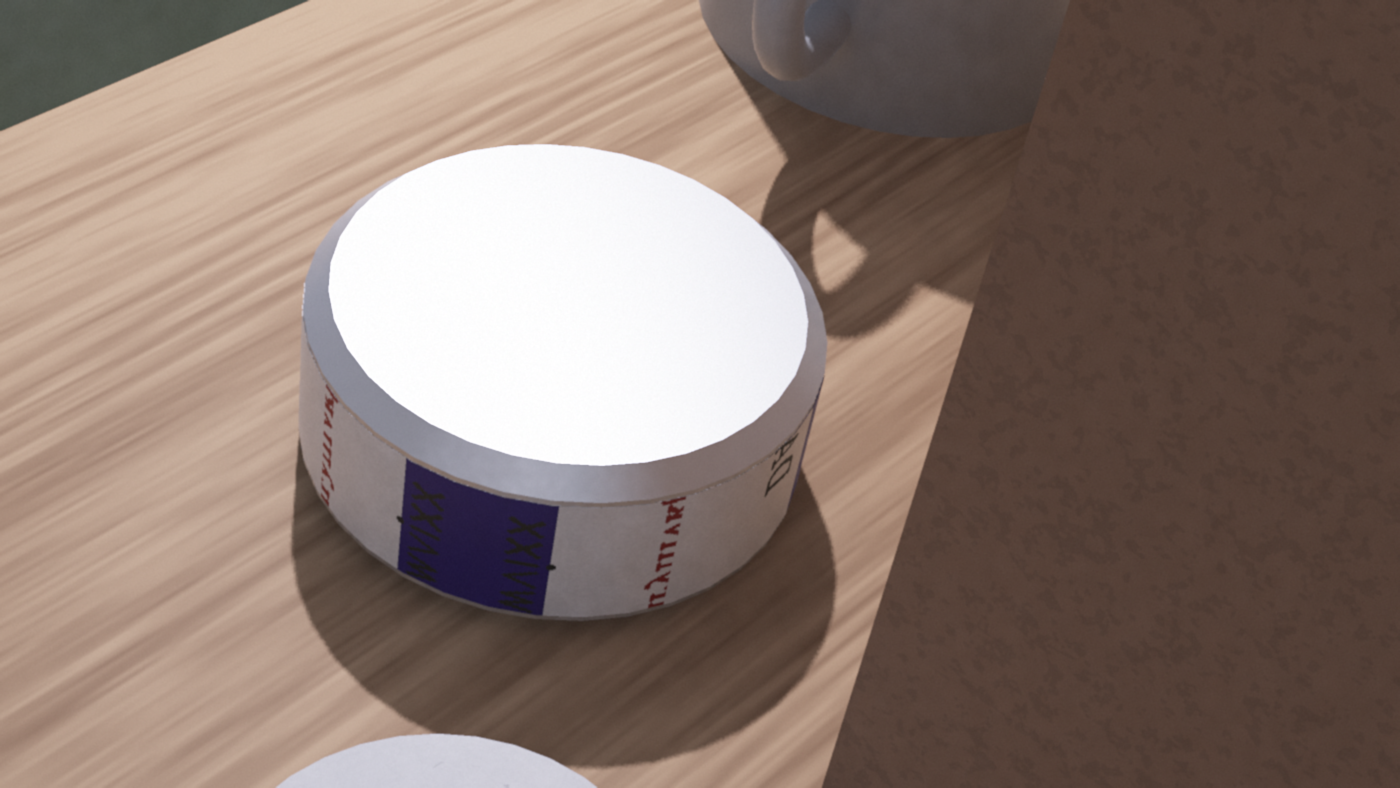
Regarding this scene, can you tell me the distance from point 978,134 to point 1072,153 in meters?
0.240

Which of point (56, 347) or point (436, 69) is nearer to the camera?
point (56, 347)

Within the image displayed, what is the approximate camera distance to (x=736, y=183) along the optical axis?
1.422ft

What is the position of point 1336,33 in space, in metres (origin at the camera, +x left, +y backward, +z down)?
(-0.057, -0.195, -0.032)

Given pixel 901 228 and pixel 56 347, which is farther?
pixel 901 228

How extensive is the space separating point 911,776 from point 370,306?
0.115m

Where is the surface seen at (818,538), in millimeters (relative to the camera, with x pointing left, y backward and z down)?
(-20, -366, 24)

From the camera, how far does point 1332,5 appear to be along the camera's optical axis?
194 millimetres

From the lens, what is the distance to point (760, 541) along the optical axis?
0.354 m

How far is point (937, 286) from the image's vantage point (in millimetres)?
419

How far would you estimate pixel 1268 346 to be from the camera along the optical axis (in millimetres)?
217

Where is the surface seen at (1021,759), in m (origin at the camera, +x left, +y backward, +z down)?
(-0.040, -0.270, 0.046)

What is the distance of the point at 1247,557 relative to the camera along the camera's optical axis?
0.759 feet

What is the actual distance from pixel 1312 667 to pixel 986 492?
0.136 ft

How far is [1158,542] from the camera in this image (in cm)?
23.8

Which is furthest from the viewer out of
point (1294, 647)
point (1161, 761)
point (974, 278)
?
point (974, 278)

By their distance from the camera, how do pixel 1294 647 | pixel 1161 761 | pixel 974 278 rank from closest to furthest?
pixel 1294 647
pixel 1161 761
pixel 974 278

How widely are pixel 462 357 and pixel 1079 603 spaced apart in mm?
119

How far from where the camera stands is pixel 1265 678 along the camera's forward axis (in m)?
0.238

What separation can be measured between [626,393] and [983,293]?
0.106 m

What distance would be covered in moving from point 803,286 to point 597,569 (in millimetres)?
62

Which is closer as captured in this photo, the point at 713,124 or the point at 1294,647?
the point at 1294,647

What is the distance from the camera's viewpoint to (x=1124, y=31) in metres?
0.209
